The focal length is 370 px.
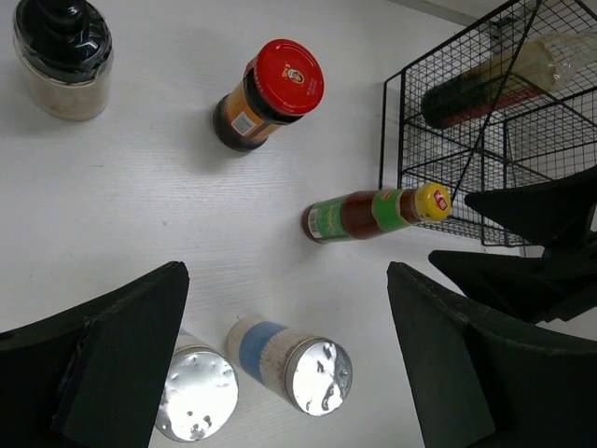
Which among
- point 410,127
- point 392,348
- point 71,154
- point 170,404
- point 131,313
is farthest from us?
point 410,127

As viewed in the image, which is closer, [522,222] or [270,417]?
[522,222]

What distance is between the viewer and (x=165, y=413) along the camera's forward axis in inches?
8.70

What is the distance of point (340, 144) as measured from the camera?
49.7cm

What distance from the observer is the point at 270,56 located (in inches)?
11.83

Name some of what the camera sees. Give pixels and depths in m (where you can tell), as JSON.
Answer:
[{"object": "brown sauce bottle", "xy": [490, 79], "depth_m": 0.435}, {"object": "black wire basket", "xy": [448, 177]}, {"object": "red-lidded dark jar", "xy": [269, 93], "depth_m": 0.299}, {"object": "black-capped jar", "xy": [62, 54], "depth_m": 0.248}]

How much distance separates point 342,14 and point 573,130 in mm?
492

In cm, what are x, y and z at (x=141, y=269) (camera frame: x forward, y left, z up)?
(36.0, 15.8, -4.0)

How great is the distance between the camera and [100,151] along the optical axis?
350 millimetres

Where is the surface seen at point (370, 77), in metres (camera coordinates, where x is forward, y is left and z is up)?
(0.538, -0.103, 0.224)

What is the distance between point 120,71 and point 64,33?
0.133 meters

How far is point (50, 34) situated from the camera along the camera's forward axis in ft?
0.781

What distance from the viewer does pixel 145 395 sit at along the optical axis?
109mm

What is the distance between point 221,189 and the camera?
0.408 metres

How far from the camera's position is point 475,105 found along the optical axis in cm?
46.3

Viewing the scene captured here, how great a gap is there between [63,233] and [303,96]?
0.817ft

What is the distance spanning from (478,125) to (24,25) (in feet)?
2.139

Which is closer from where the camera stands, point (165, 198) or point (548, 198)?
point (548, 198)
